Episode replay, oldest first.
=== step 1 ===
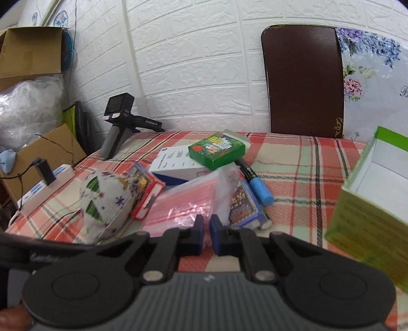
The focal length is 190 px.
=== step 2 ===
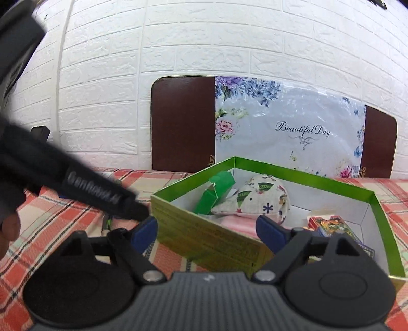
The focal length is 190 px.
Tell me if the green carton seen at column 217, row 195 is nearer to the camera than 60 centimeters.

Yes.

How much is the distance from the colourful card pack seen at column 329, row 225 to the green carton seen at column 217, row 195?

17.2 centimeters.

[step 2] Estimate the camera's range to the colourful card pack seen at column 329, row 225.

22.9 centimeters.

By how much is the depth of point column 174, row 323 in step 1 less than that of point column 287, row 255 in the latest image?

3.2 centimeters.

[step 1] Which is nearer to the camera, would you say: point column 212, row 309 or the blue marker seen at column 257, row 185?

Point column 212, row 309.

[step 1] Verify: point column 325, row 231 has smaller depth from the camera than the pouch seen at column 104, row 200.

Yes.

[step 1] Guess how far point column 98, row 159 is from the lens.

44.0 centimeters.

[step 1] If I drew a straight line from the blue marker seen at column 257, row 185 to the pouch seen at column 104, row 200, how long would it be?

18.7 centimeters.

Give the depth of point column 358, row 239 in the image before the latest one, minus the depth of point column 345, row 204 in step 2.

-13.5 centimeters.

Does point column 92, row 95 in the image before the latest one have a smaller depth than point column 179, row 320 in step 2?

No.

